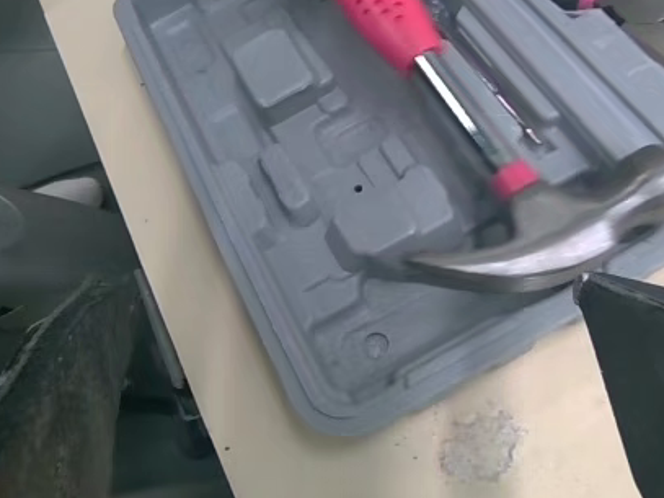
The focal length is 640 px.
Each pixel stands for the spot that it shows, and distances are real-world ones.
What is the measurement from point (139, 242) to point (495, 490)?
5.61 inches

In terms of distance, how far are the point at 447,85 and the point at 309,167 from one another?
0.175ft

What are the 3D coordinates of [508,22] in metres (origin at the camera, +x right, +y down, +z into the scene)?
(0.060, -0.077, 0.218)

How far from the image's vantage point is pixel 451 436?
188mm

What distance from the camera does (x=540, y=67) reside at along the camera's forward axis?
20.9 cm

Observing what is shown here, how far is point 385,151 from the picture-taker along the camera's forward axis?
21.4 cm

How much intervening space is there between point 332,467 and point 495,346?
0.06 meters

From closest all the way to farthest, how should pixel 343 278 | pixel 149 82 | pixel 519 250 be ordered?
pixel 519 250 → pixel 343 278 → pixel 149 82

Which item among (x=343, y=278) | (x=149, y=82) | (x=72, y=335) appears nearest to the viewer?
(x=72, y=335)

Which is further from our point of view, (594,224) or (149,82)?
(149,82)

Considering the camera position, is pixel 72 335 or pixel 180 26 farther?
pixel 180 26

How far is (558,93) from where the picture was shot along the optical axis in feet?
0.67

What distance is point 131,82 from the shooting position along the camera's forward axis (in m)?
0.26

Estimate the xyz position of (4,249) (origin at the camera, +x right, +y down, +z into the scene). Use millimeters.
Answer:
(-190, 0, 365)

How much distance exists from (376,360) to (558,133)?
92 millimetres

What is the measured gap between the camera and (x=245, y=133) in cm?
22.9

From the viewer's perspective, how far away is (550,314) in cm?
17.9

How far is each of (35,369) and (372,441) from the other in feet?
0.46

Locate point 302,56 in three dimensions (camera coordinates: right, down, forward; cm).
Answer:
(-1.1, -7.0, 23.0)

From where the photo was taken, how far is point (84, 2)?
292 mm

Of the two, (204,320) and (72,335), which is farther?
(204,320)

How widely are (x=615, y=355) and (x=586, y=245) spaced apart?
0.09m

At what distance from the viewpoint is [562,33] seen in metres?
0.21
